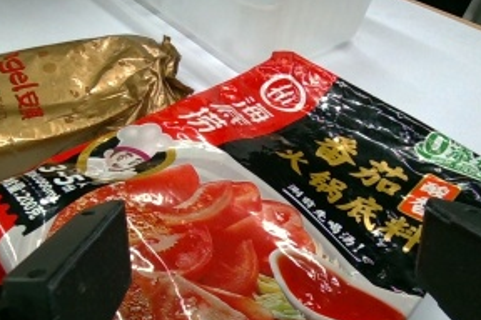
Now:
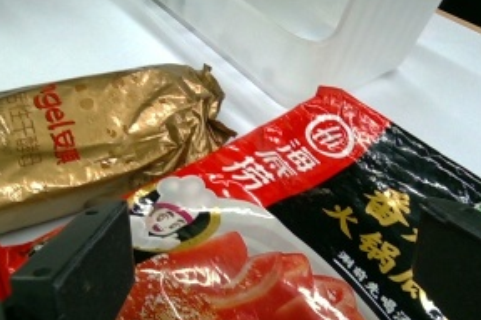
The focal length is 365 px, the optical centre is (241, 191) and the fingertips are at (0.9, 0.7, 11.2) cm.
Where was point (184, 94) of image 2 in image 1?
[142, 56]
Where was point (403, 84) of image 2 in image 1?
[357, 53]
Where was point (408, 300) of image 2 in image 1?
[353, 224]
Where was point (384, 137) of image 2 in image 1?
[333, 91]
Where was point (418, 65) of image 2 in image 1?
[371, 38]
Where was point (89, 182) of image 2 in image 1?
[53, 135]
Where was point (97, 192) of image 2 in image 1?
[62, 144]
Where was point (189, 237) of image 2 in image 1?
[145, 169]
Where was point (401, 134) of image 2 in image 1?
[347, 87]
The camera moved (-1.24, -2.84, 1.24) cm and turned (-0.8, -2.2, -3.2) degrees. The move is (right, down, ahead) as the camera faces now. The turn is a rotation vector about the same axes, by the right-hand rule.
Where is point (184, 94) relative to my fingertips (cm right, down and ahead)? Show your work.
Same point in image 1: (142, 56)
Lens distortion: small
With the camera's turn undone = (142, 56) rotated by (0.8, 2.2, 3.2) degrees = (164, 47)
Shift in y = 47 - 94 = -47 px
Pixels from centre = 47 - 191 = -144 px
Depth = (focal length * move down - pixels from centre * move ahead) / shift = (365 * (-2.84) - (-144) * 1.24) / (-47) = (-1036.6 - (-178.56)) / (-47) = -858.04 / (-47) = 18.3 cm
Right of the camera = (x - centre x) * depth / focal length = (184 - 241) * 18.3 / 365 = -2.9 cm
Down from the camera = (y - centre y) * depth / focal length = (94 - 191) * 18.3 / 365 = -4.9 cm
From the fingertips = (right, down, depth) - fingertips = (-2.9, -4.9, 18.3) - (0.9, 0.7, 11.2) = (-3.8, -5.6, 7.1) cm
Between the fingers? no
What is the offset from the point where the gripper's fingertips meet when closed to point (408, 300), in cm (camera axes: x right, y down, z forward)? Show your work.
Same point in image 1: (353, 224)
Lens distortion: small
With the camera's turn undone = (353, 224) rotated by (0.8, 2.2, 3.2) degrees = (366, 226)
Shift in y = 226 - 300 = -74 px
Pixels from centre = 226 - 191 = 35 px
Depth = (focal length * move down - pixels from centre * move ahead) / shift = (365 * (-2.84) - 35 * 1.24) / (-74) = (-1036.6 - 43.4) / (-74) = -1080 / (-74) = 14.6 cm
Right of the camera = (x - centre x) * depth / focal length = (408 - 241) * 14.6 / 365 = 6.7 cm
Down from the camera = (y - centre y) * depth / focal length = (300 - 191) * 14.6 / 365 = 4.4 cm
From the fingertips = (right, down, depth) - fingertips = (6.7, 4.4, 14.6) - (0.9, 0.7, 11.2) = (5.8, 3.7, 3.4) cm
Between the fingers? no
